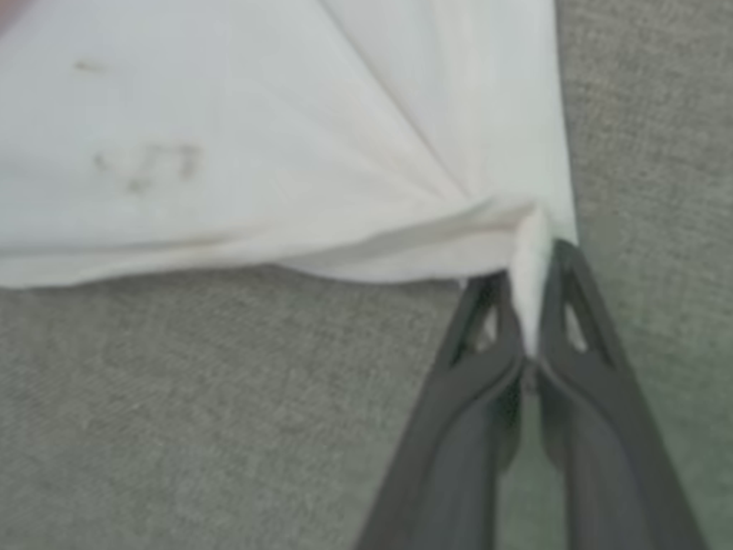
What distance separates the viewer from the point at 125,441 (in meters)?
0.16

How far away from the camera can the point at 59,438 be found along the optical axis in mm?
162

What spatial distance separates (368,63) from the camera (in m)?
0.12

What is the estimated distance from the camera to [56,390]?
162 millimetres

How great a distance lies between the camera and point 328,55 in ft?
0.41

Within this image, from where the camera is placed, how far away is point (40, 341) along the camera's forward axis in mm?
161
